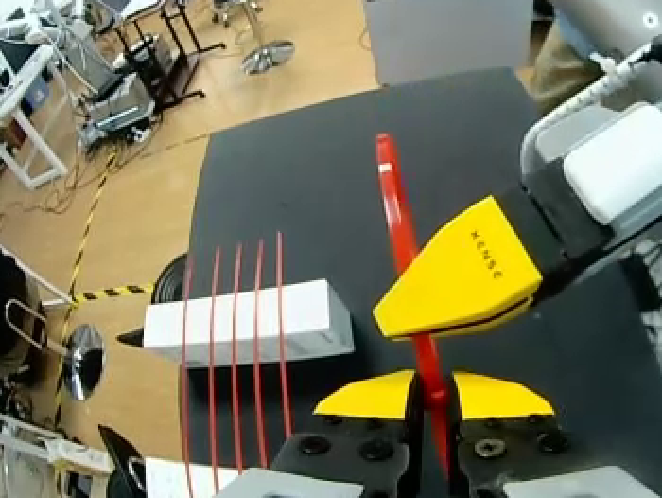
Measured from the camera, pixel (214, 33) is 300 cm away.
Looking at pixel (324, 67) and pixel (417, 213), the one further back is pixel (324, 67).
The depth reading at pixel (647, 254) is 98 cm.
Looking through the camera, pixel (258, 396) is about 48 cm away.
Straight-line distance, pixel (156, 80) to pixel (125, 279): 148 cm.
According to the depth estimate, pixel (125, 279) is 186 cm from the camera.
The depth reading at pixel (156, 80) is 252 cm.
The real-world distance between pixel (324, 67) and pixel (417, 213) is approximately 197 cm.
